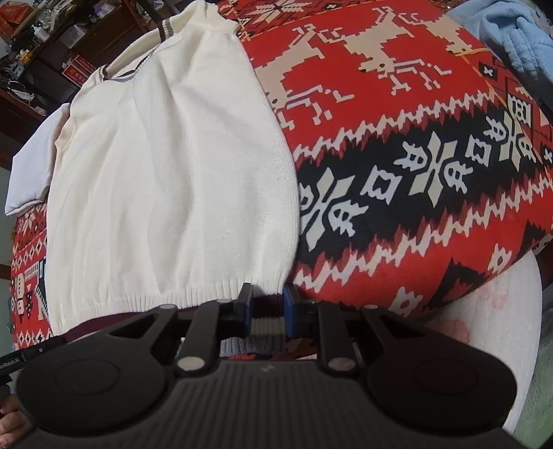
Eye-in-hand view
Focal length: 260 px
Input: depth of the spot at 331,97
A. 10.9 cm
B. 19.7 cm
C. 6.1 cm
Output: B
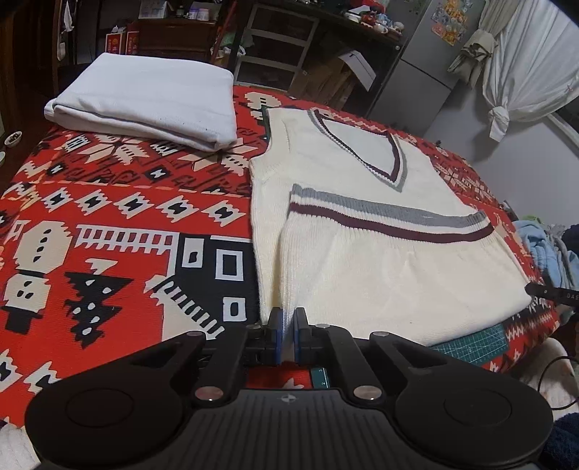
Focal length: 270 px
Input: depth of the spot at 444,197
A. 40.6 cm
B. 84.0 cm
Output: A
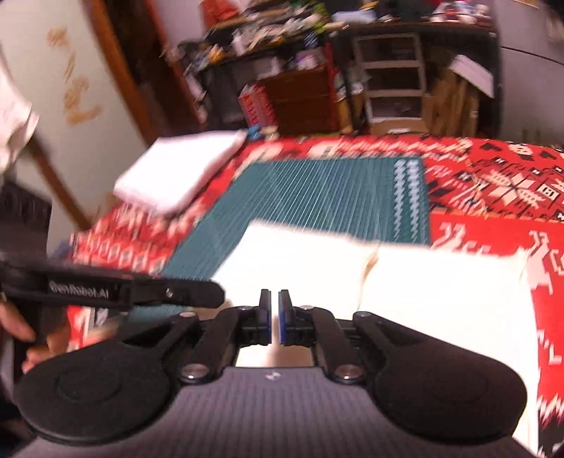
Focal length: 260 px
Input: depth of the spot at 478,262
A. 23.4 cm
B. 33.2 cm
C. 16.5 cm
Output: C
